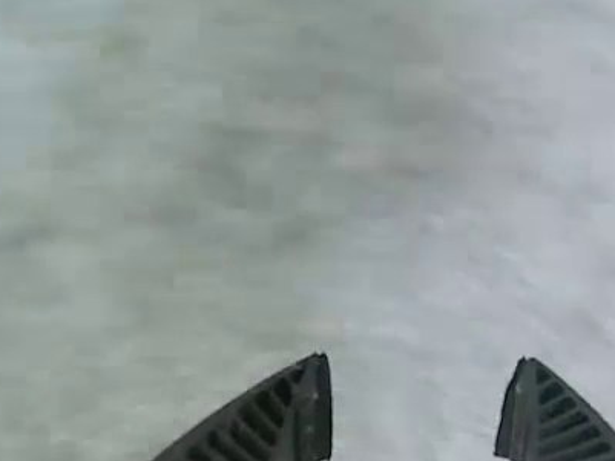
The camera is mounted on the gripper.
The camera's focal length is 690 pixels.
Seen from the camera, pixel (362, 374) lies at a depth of one hundred eighty-eight millimetres.
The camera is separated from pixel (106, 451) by one hundred eighty-six millimetres.
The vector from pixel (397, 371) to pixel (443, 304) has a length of twenty-three millimetres.
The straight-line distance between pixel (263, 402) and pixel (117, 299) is eighty-five millimetres.
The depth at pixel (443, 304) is one hundred eighty-nine millimetres.
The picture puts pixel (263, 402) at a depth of one hundred thirteen millimetres.
